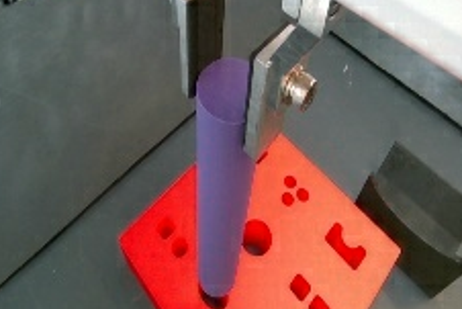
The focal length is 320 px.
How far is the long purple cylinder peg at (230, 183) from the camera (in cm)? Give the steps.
Physical size ≈ 3.0 cm
Endpoints: (197, 183), (250, 183)
Apparent size = 250 − 197 = 53 px
Depth = focal length × physical size / apparent size = 320 × 3.0 / 53 = 18.1 cm
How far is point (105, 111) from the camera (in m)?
0.440
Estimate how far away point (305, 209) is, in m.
0.382
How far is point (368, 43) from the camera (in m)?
0.559
